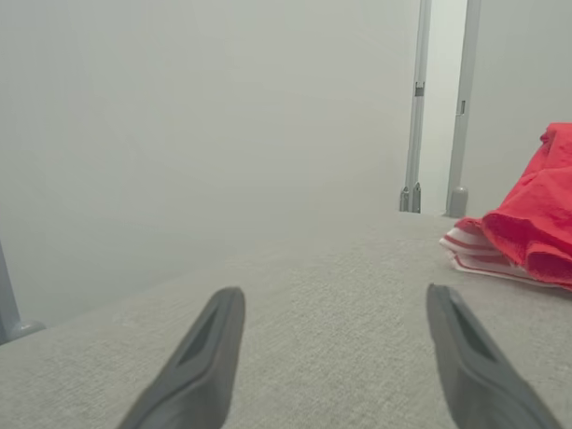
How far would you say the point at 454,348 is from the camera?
0.082m

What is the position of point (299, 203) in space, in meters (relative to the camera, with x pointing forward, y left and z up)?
(0.904, -0.029, 0.020)

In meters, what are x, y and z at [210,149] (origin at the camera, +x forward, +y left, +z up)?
(0.722, 0.110, 0.095)

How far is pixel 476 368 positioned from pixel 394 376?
0.135 meters

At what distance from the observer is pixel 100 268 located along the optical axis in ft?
2.021

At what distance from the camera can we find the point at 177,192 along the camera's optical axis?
2.260 ft

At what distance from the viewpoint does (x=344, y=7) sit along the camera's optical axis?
35.79 inches

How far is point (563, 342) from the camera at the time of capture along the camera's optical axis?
8.72 inches

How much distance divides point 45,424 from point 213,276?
0.174 meters

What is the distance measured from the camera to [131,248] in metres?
0.647

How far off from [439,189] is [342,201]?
360 mm

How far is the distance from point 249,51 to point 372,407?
0.662m

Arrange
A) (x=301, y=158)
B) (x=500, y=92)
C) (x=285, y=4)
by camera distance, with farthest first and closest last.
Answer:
(x=500, y=92) → (x=301, y=158) → (x=285, y=4)

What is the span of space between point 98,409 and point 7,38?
451mm

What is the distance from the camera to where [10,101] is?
51.8cm

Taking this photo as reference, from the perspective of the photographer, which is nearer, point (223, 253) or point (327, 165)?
point (223, 253)

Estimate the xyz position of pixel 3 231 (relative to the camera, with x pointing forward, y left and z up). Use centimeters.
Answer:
(52.9, 30.3, -2.0)

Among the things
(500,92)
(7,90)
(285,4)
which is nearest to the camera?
(7,90)

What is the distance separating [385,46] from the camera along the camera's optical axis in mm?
1039

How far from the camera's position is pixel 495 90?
40.69 inches

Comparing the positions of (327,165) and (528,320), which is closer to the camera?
(528,320)

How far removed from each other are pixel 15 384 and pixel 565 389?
0.254 metres
